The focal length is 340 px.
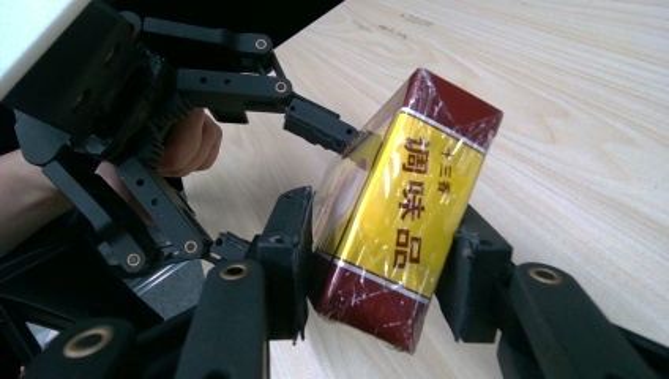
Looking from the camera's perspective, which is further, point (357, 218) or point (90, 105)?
point (90, 105)

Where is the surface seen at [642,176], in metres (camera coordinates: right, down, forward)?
(0.156, -0.007, 0.172)

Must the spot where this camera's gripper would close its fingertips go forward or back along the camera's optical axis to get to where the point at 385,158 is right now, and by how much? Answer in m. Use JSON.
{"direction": "back", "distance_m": 0.035}

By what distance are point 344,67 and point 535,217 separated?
0.790ft

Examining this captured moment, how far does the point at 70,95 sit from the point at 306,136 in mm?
93

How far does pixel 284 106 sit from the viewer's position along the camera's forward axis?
15.3 centimetres

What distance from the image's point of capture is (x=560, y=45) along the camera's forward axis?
248mm

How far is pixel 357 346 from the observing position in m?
0.178

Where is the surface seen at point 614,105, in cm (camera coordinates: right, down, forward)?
(16.6, -5.0, 20.1)

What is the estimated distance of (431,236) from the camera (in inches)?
3.06

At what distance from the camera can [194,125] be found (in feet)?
0.562

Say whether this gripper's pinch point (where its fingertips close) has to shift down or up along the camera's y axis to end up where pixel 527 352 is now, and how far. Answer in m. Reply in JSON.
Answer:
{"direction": "down", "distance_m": 0.023}

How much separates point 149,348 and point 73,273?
402mm

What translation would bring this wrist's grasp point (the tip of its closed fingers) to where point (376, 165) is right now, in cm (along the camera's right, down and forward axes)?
(0.1, -1.2, -3.4)

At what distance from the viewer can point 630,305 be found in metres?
0.143

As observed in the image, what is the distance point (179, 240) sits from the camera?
0.137 m

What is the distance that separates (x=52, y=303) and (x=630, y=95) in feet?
1.756

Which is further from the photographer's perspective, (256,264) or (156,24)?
(156,24)

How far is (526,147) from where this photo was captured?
20.9 centimetres

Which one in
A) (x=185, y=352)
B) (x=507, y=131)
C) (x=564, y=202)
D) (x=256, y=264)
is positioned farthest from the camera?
(x=507, y=131)

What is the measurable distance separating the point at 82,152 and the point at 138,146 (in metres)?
0.020

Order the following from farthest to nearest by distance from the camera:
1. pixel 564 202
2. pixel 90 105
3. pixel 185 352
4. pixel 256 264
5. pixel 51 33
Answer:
pixel 564 202 > pixel 90 105 > pixel 51 33 > pixel 256 264 > pixel 185 352

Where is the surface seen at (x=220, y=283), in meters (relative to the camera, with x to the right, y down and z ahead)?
(-0.022, 0.018, 0.065)

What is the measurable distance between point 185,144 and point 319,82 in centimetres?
21.0

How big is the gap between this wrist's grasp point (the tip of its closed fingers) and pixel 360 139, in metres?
0.024

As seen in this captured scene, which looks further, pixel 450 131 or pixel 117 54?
pixel 117 54

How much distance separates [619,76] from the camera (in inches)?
8.33
